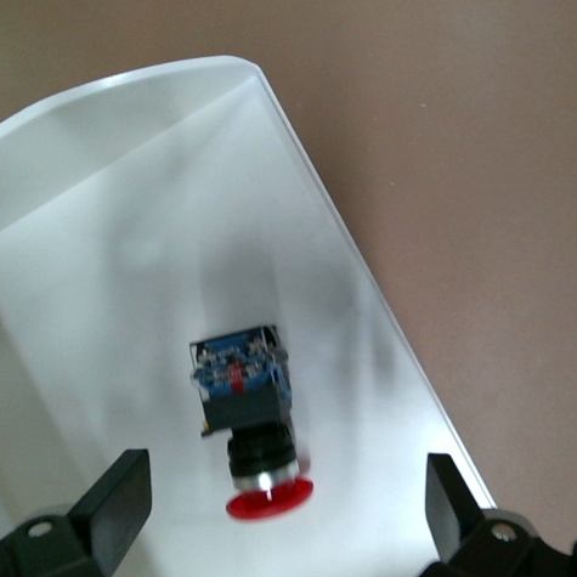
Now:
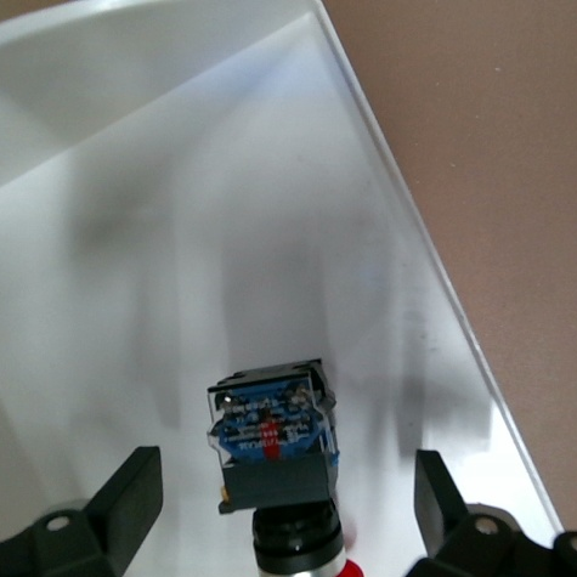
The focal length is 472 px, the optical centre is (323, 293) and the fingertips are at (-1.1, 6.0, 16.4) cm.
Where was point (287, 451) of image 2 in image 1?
[248, 385]
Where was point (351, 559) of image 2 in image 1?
[306, 476]
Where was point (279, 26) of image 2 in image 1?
[233, 86]
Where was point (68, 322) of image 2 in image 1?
[84, 311]
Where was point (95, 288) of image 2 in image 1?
[104, 284]
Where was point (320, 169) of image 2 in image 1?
[267, 187]
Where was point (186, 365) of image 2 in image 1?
[175, 336]
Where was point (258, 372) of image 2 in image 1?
[227, 333]
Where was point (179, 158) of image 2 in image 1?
[164, 183]
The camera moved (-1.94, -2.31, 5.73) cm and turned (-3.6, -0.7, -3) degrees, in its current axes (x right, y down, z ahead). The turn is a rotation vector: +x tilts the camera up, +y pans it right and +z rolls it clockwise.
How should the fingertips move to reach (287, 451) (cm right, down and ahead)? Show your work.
In image 1: (248, 385)
Lens distortion: small
With the camera's turn undone = (248, 385) rotated by (3.6, 0.7, 3) degrees = (251, 351)
Shift in y = 351 - 451 = -100 px
Pixels from centre = 351 - 293 = 58 px
Depth = (focal length * move down - pixels from centre * move ahead) / shift = (472 * (-2.31) - 58 * 5.73) / (-100) = (-1090.32 - 332.34) / (-100) = -1422.66 / (-100) = 14.2 cm
Right of the camera = (x - centre x) * depth / focal length = (287 - 323) * 14.2 / 472 = -1.1 cm
Down from the camera = (y - centre y) * depth / focal length = (451 - 293) * 14.2 / 472 = 4.8 cm
From the fingertips = (right, down, depth) - fingertips = (-1.1, 4.8, 14.2) - (-1.1, 6.0, 16.4) = (0.0, -1.2, -2.2) cm
Between the fingers? maybe
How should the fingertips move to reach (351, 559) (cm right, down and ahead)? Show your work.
In image 1: (306, 476)
Lens distortion: small
With the camera's turn undone = (306, 476) rotated by (3.6, 0.7, 3) degrees = (304, 442)
Shift in y = 442 - 559 = -117 px
Pixels from centre = 442 - 293 = 149 px
Depth = (focal length * move down - pixels from centre * move ahead) / shift = (472 * (-2.31) - 149 * 5.73) / (-117) = (-1090.32 - 853.77) / (-117) = -1944.09 / (-117) = 16.6 cm
Right of the camera = (x - centre x) * depth / focal length = (351 - 323) * 16.6 / 472 = 1.0 cm
Down from the camera = (y - centre y) * depth / focal length = (559 - 293) * 16.6 / 472 = 9.4 cm
From the fingertips = (right, down, depth) - fingertips = (1.0, 9.4, 16.6) - (-1.1, 6.0, 16.4) = (2.1, 3.4, 0.2) cm
Between the fingers? no
